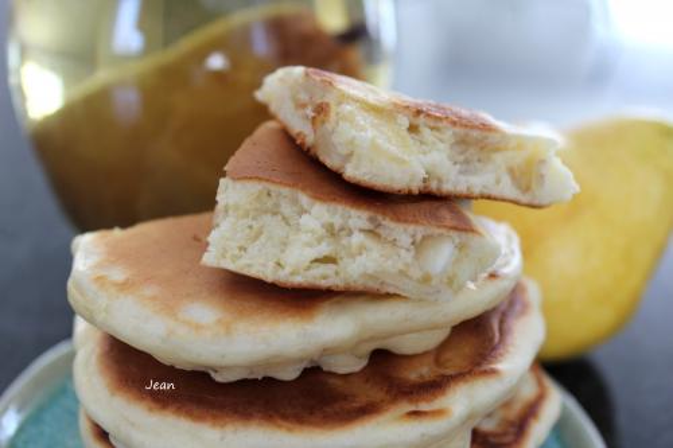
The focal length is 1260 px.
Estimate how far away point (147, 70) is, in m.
0.383
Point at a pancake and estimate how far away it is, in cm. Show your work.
Location: (253, 311)
Endpoints: (67, 291), (491, 307)
Span in pixels = √((491 - 67)² + (307 - 291)²) = 424 px
Physical span ≈ 9.5 cm
Depth = focal length · physical span / span in pixels = 1260 · 9.5 / 424 = 28.2 cm
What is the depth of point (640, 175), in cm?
38.8
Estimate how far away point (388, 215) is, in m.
0.269
